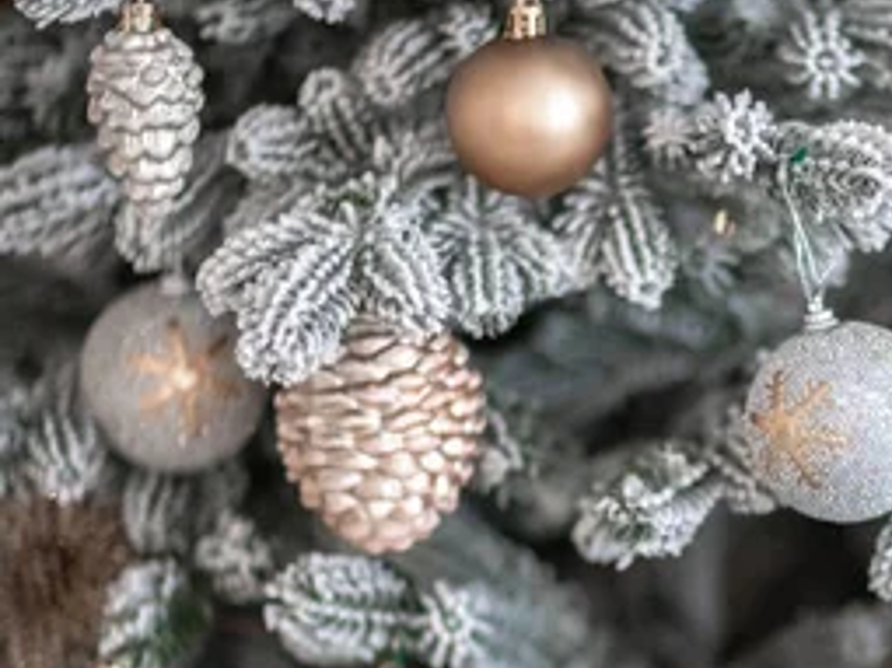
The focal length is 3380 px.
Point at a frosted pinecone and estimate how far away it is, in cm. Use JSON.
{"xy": [383, 435], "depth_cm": 108.1}
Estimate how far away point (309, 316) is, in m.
1.019
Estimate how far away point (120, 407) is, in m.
1.126
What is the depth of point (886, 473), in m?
1.005
